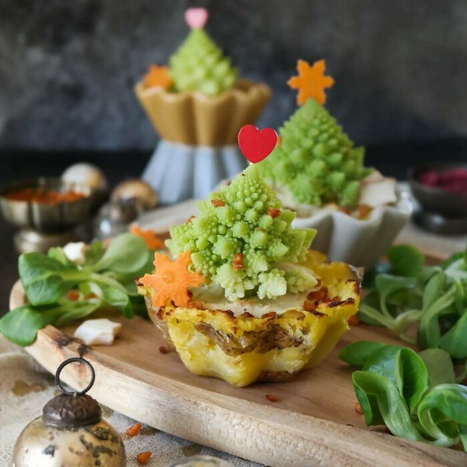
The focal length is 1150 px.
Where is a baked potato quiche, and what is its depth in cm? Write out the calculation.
Position in the image: (247, 289)
Edges: (173, 227), (327, 351)
Size in pixels = sqrt((327 - 173)^2 + (351 - 227)^2) = 198 px
Real size: about 8.2 cm
Depth = focal length * real size / size in pixels = 1150 * 8.2 / 198 = 47.6 cm
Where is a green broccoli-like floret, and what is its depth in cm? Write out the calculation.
Position in the image: (245, 240)
Edges: (199, 212), (315, 283)
Size in pixels = sqrt((315 - 199)^2 + (283 - 212)^2) = 136 px
Real size: about 5.6 cm
Depth = focal length * real size / size in pixels = 1150 * 5.6 / 136 = 47.4 cm
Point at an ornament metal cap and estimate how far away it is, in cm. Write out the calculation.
Position in the image: (72, 403)
Edges: (65, 427), (84, 359)
Size in pixels = sqrt((84 - 65)^2 + (427 - 359)^2) = 71 px
Real size: about 2.6 cm
Depth = focal length * real size / size in pixels = 1150 * 2.6 / 71 = 42.1 cm
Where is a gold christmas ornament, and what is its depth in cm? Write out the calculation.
Position in the image: (69, 432)
Edges: (15, 445), (109, 424)
Size in pixels = sqrt((109 - 15)^2 + (445 - 424)^2) = 96 px
Real size: about 3.6 cm
Depth = focal length * real size / size in pixels = 1150 * 3.6 / 96 = 43.1 cm
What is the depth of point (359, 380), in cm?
45.9
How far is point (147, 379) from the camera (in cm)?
46.9
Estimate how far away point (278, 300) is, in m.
0.486
